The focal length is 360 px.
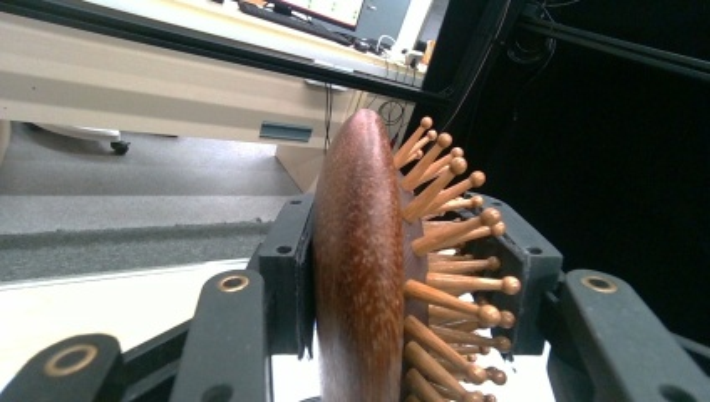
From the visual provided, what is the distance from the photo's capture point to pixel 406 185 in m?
0.12

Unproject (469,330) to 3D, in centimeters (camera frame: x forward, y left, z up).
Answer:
(9.2, -2.9, -3.3)

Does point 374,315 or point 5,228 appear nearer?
point 374,315

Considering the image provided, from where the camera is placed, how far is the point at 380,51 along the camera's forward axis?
1523mm

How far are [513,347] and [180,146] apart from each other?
6.474ft

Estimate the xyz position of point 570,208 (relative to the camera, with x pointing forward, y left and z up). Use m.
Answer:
(1.204, -0.713, -0.026)

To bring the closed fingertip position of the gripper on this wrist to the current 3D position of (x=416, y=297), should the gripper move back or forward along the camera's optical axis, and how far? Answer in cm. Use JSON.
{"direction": "back", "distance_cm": 2.9}

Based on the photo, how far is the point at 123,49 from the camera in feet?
3.32

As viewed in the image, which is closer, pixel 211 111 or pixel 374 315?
pixel 374 315

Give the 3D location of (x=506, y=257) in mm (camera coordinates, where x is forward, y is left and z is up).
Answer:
(88, -36, -14)

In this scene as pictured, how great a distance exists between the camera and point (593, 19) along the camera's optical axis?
3.557 ft

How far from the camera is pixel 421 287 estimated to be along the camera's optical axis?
85 millimetres

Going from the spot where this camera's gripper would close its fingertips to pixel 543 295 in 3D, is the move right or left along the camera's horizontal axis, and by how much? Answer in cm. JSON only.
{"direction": "right", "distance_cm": 3.3}

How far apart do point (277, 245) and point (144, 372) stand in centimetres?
3.5

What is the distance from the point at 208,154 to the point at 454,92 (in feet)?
4.05

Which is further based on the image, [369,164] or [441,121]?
[441,121]

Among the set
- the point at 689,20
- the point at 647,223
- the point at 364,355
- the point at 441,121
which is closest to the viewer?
the point at 364,355

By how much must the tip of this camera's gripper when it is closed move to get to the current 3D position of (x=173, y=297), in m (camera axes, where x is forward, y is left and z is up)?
(0.218, 0.177, -0.081)

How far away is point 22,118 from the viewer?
3.287 feet

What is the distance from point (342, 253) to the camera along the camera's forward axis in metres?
0.07

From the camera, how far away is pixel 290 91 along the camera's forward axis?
4.327 ft

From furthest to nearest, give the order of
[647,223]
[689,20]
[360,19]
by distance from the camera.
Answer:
[360,19] → [647,223] → [689,20]

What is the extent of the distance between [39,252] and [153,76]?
60.2cm

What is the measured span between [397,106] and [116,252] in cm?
117.6

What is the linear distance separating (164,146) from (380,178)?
6.360 ft

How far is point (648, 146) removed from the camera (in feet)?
3.30

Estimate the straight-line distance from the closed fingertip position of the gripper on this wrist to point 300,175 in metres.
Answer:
1.74
